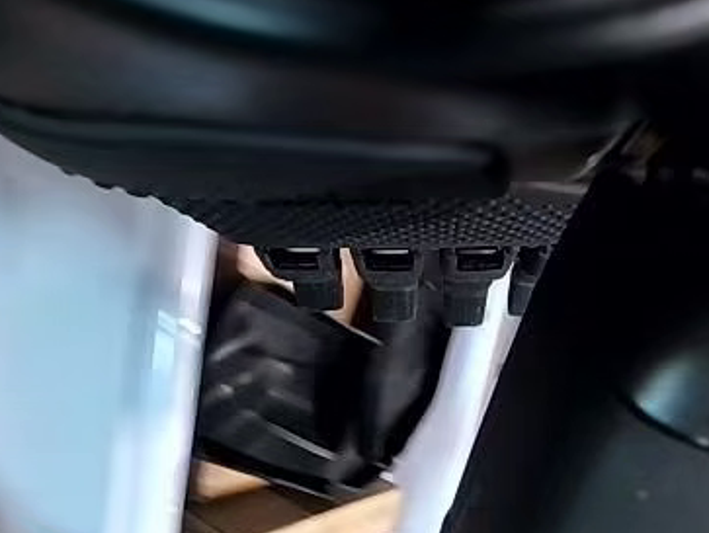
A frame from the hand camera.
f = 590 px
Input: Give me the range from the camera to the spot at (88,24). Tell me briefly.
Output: Roughly 0.055m.
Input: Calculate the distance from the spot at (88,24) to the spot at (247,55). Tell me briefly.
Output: Roughly 0.013m in a straight line.
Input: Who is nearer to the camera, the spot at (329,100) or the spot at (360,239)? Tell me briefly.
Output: Should be the spot at (329,100).
